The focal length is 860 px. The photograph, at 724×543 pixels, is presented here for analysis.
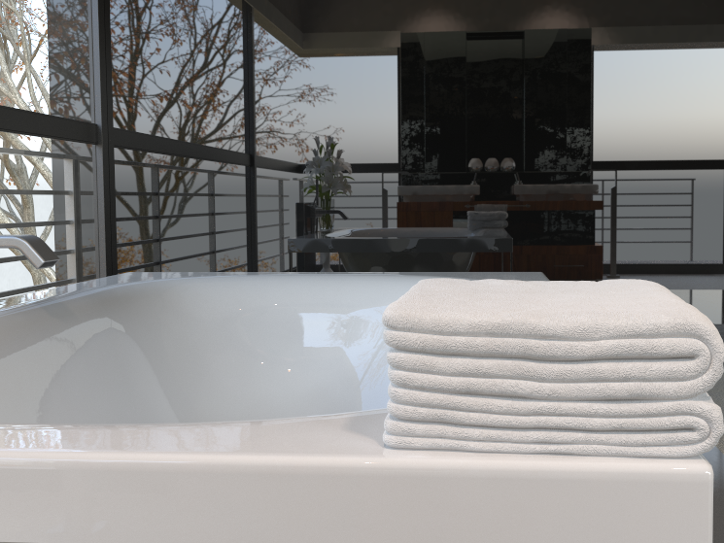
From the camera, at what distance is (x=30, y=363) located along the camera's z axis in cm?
181

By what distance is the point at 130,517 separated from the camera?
0.79 m

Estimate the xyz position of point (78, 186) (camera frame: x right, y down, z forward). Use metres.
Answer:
(-2.38, -0.71, 7.34)

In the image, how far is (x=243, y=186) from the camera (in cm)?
395

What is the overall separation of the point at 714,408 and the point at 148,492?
0.50 metres

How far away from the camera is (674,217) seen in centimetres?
370

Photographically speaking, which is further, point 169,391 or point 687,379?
point 169,391

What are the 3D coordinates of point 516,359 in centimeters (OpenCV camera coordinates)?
(14, 8, 76)

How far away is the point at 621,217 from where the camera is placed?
3.73 meters

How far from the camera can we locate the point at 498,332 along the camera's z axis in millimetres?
759

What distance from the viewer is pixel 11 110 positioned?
3232 millimetres

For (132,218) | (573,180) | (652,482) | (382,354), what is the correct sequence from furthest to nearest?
(132,218)
(573,180)
(382,354)
(652,482)

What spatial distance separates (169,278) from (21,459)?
180cm

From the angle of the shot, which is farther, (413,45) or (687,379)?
(413,45)

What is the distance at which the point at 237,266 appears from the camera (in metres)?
3.98

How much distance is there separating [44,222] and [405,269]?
154 inches

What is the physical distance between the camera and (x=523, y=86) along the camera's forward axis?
3.74 metres

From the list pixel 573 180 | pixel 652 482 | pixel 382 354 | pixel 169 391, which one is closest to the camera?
pixel 652 482

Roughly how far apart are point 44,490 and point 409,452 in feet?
1.09

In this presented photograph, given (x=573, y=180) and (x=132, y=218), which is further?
(x=132, y=218)

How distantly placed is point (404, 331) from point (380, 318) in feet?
5.66

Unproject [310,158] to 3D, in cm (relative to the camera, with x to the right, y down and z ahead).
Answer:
(-23, -51, 390)

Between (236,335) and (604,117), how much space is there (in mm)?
2040
